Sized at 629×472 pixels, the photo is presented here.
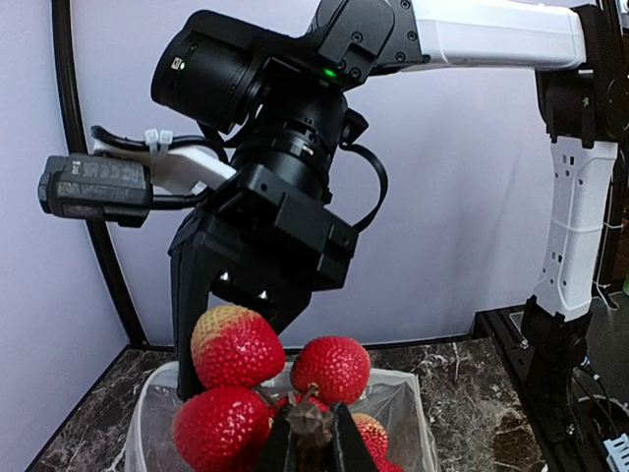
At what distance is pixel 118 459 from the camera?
352mm

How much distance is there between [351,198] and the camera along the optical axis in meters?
0.538

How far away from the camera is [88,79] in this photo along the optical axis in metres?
0.528

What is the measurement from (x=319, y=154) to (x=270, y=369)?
0.119 meters

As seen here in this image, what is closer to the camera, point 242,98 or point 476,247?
point 242,98

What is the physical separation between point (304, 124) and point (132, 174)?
3.91 inches

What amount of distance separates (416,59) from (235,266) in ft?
0.536

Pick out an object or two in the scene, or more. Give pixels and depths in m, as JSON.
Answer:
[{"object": "fruits", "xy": [237, 346], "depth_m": 0.112}]

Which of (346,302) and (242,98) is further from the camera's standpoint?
(346,302)

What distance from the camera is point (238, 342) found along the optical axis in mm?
113

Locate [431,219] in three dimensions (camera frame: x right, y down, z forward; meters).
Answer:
(0.208, -0.029, 0.530)

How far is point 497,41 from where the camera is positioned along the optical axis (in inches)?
7.48

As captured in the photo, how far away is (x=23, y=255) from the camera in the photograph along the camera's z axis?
0.426 m

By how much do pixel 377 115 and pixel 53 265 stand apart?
0.615 meters

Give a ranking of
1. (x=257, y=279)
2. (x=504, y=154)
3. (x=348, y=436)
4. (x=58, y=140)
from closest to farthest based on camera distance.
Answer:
1. (x=348, y=436)
2. (x=257, y=279)
3. (x=504, y=154)
4. (x=58, y=140)

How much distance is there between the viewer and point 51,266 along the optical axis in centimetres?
48.7

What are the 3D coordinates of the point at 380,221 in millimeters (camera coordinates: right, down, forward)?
(122, -25, 542)

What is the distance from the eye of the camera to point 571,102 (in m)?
0.230
